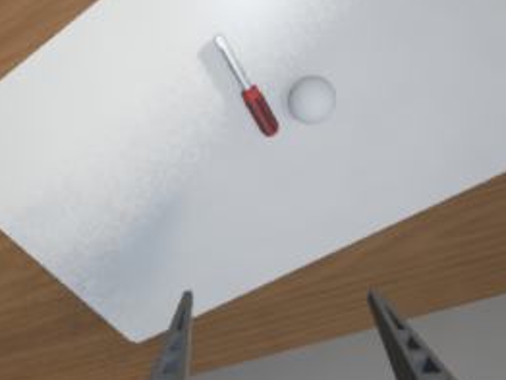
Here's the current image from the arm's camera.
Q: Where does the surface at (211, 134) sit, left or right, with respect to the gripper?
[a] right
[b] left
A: b
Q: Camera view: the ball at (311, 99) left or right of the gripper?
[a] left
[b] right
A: b
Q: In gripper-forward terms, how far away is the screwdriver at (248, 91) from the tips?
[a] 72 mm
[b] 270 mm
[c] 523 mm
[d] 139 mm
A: b
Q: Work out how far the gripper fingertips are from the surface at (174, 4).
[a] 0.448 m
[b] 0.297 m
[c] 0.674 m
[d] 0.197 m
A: b
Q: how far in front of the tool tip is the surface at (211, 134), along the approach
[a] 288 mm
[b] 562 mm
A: a
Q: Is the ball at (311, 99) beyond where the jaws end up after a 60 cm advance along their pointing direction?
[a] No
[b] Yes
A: a
